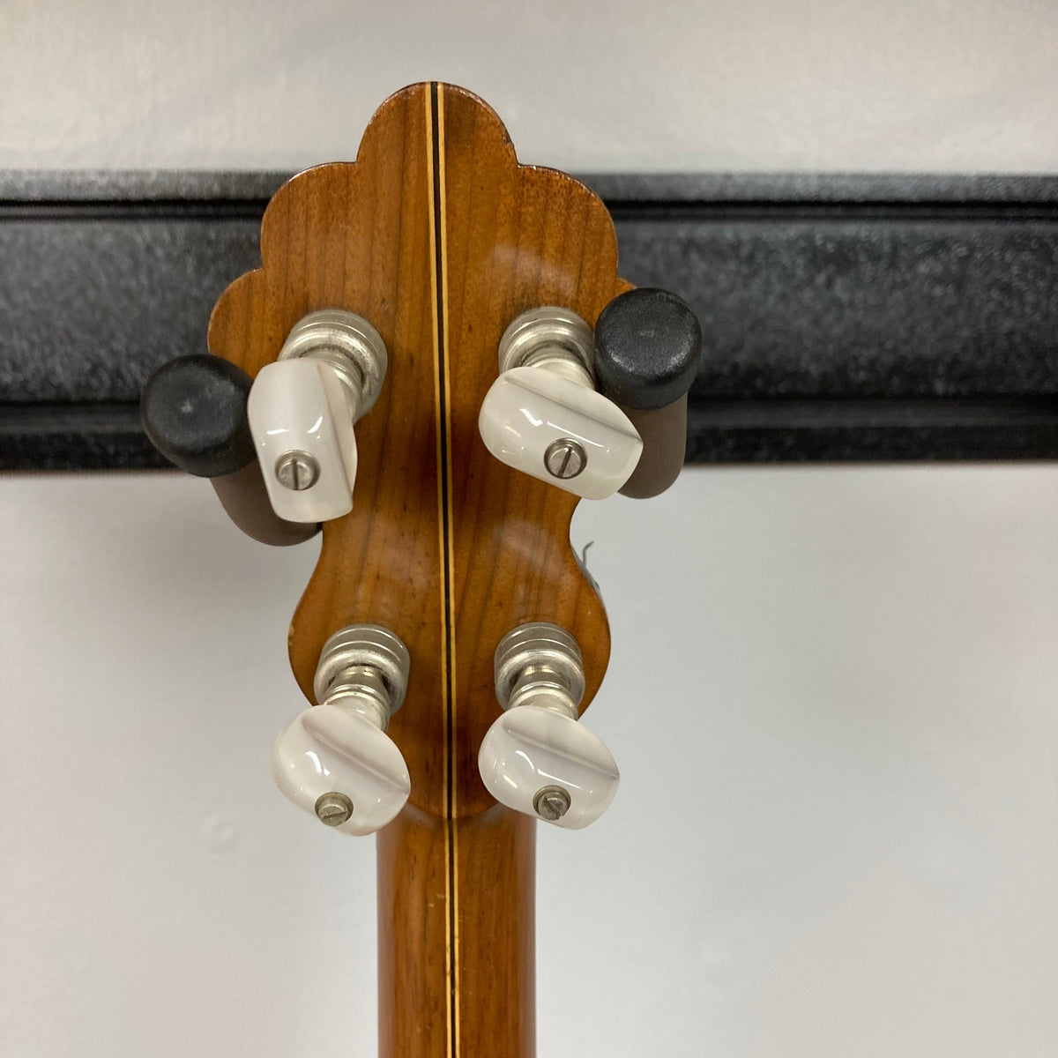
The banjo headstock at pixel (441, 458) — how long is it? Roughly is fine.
162 millimetres

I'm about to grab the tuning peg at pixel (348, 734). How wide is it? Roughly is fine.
21 millimetres

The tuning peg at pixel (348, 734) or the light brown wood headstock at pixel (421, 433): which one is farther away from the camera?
The light brown wood headstock

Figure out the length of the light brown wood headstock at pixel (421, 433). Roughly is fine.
166 millimetres

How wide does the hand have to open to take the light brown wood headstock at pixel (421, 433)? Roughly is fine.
87 millimetres

